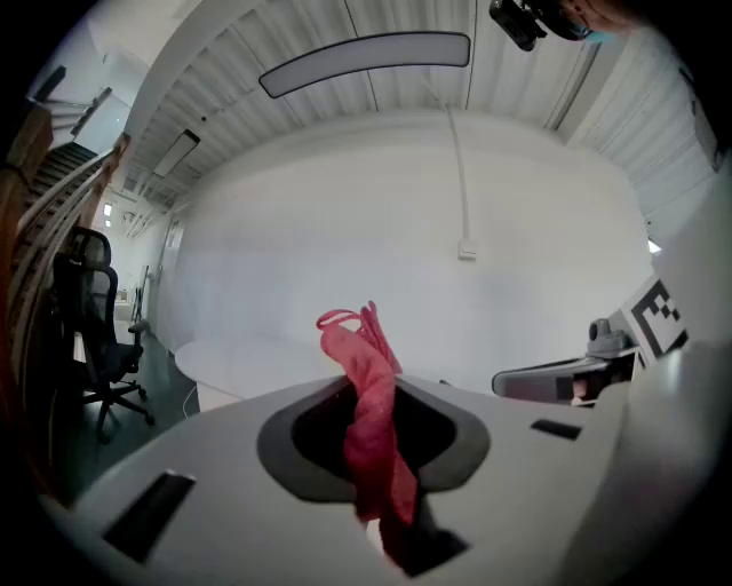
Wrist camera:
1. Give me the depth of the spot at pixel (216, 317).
1.122 m
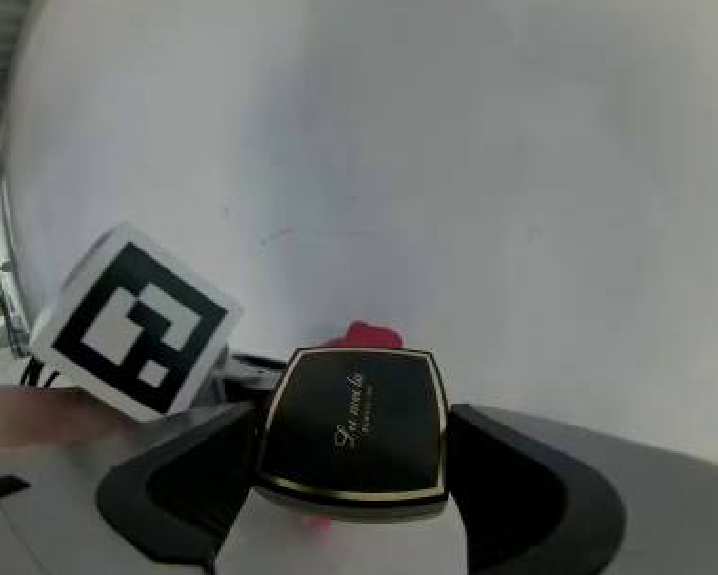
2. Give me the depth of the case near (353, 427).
0.101 m
